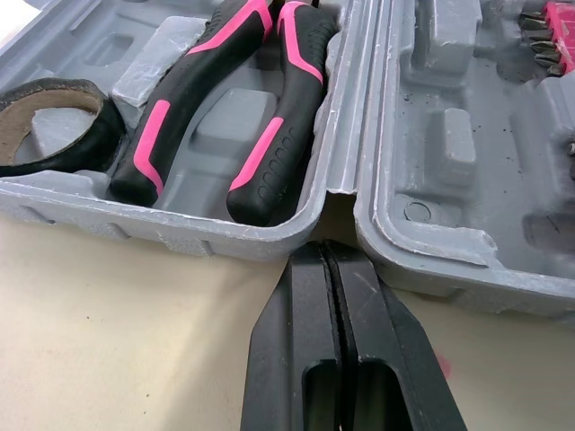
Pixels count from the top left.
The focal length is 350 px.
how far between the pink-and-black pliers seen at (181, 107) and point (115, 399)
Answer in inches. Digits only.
3.2
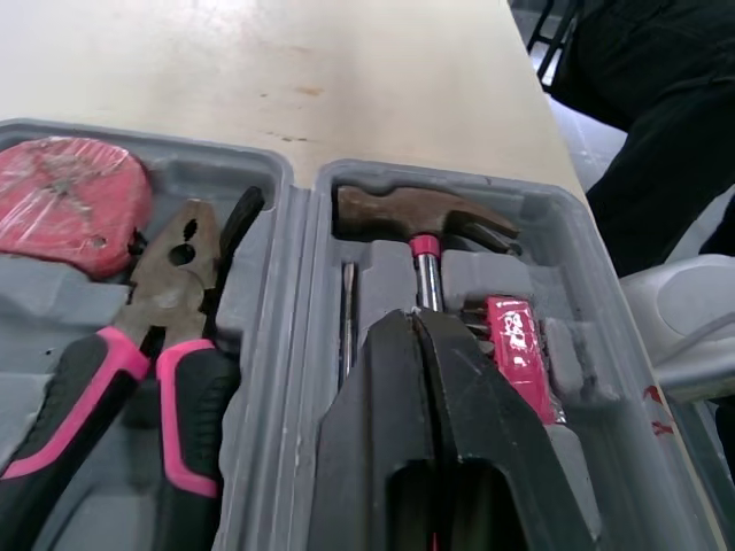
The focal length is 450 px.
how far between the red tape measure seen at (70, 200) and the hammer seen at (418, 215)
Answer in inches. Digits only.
4.9
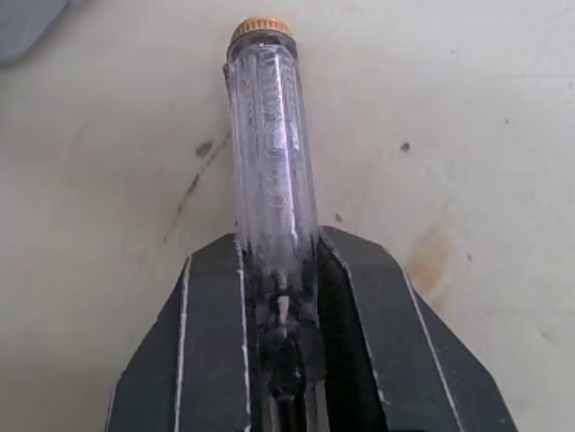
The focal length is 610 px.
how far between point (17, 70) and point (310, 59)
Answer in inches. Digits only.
2.3
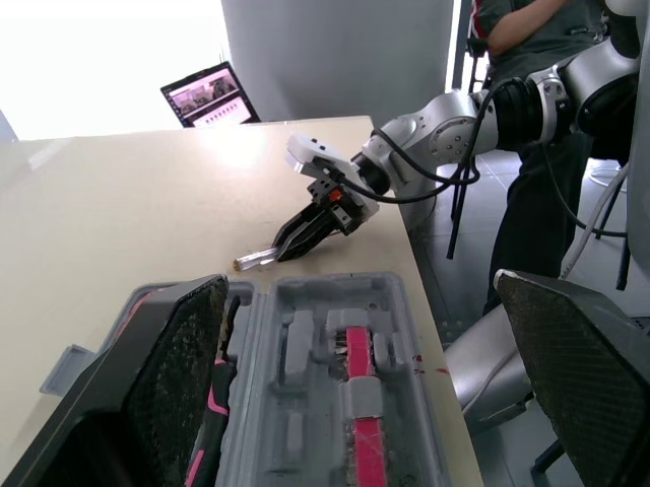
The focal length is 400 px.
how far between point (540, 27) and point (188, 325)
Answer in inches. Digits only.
45.4
